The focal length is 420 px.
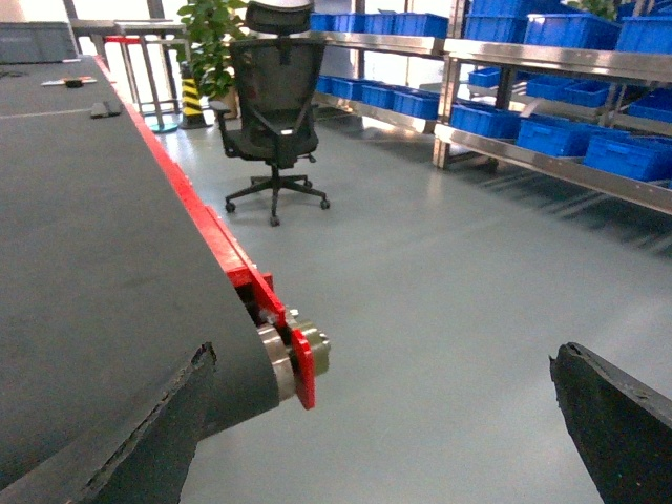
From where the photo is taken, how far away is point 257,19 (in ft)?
6.395

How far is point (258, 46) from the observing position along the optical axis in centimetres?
197.5

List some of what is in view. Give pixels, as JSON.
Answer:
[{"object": "grey floor", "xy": [421, 272]}]

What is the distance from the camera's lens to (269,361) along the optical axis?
1.390ft

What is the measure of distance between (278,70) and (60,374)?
2.010m

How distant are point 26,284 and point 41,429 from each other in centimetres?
24.4

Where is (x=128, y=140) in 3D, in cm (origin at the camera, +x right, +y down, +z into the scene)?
(-54.4, -30.7, 106.3)

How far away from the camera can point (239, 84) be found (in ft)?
6.777

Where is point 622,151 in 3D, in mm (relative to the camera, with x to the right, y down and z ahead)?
(1420, -560, 2144)

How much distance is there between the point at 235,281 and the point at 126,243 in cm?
19.9

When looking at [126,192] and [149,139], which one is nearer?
[126,192]

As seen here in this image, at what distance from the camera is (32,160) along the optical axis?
3.057 ft

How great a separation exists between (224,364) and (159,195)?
47.2 centimetres

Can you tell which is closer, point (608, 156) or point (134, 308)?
point (134, 308)

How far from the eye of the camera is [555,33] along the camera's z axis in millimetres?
2231

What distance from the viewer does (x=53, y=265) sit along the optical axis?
55.0cm

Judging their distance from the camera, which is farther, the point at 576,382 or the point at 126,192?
the point at 126,192

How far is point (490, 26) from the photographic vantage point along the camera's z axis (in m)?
2.549
